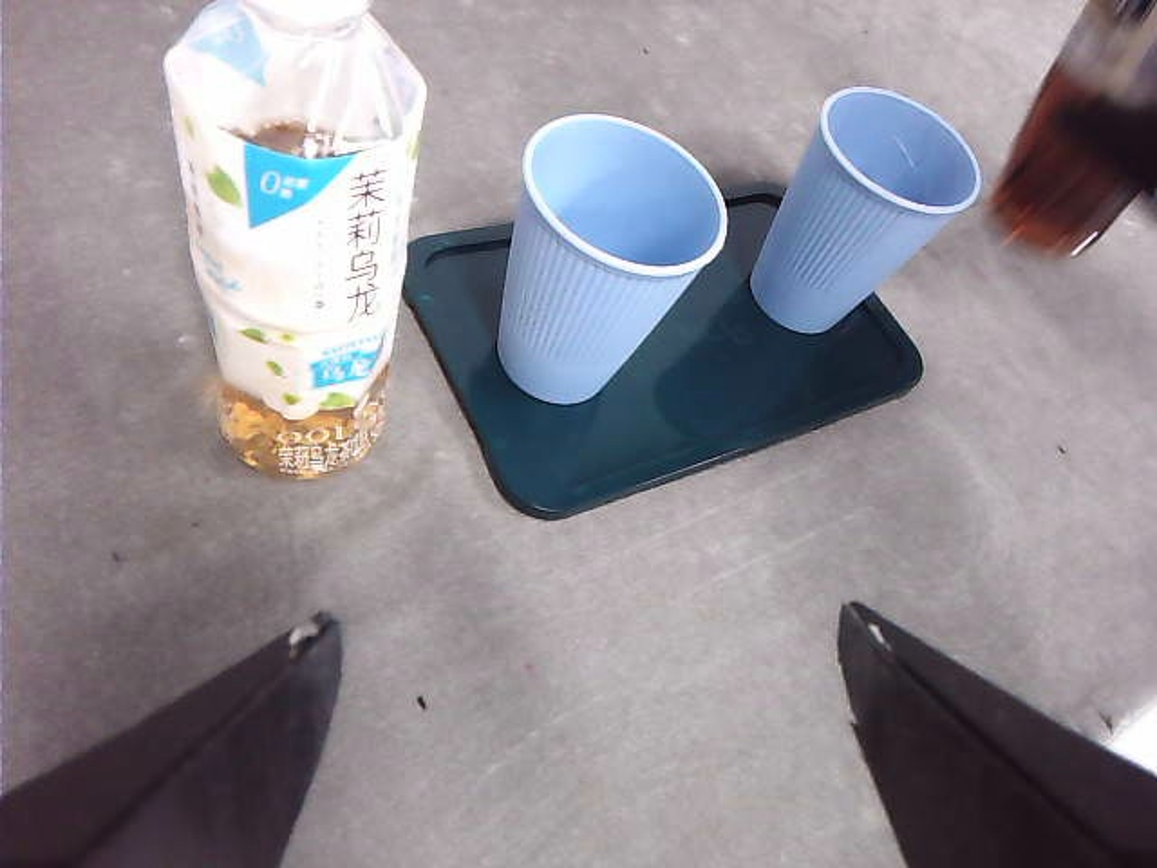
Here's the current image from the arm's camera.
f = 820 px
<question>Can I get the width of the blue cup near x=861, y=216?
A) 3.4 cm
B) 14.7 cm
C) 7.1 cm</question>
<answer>C) 7.1 cm</answer>
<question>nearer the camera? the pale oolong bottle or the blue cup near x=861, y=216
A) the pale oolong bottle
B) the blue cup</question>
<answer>A) the pale oolong bottle</answer>
